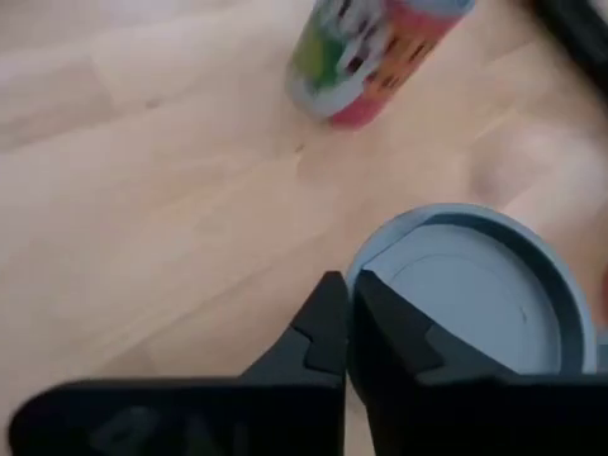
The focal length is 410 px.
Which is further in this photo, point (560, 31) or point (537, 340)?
point (560, 31)

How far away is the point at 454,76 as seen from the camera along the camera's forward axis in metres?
0.30

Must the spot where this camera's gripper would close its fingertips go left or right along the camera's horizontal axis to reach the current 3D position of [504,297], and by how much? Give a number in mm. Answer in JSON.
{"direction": "right", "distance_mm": 42}

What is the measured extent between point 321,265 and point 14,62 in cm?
16.5

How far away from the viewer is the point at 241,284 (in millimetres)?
181

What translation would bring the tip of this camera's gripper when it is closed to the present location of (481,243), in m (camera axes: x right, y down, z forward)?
(0.037, -0.014, 0.007)

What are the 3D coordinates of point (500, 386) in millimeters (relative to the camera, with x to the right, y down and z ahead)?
(19, 15, 39)

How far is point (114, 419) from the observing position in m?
0.04

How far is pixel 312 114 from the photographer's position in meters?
0.23

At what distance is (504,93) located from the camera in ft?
1.02

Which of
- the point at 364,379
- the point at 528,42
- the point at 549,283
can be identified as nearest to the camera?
the point at 364,379

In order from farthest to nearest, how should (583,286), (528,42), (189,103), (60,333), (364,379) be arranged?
1. (528,42)
2. (583,286)
3. (189,103)
4. (60,333)
5. (364,379)

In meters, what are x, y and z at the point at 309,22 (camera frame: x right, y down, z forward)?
(0.003, -0.104, 0.207)

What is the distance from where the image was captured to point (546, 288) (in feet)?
0.37

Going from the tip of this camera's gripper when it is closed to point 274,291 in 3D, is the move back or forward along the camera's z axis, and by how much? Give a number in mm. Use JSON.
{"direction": "forward", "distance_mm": 76}

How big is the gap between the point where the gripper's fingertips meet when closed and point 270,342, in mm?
78

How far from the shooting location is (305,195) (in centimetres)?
21.0

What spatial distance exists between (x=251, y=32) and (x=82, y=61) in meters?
0.09

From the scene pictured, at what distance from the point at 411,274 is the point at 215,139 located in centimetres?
13.1

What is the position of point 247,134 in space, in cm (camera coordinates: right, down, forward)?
(-2.9, -4.8, 21.2)

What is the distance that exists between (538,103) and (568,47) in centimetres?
9.3

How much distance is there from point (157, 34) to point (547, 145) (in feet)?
0.91

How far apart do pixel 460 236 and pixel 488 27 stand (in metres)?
0.30

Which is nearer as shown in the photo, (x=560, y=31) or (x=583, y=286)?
(x=583, y=286)

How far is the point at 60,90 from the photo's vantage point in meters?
0.19

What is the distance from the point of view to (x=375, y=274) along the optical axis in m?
0.11

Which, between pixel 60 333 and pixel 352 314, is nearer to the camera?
pixel 352 314
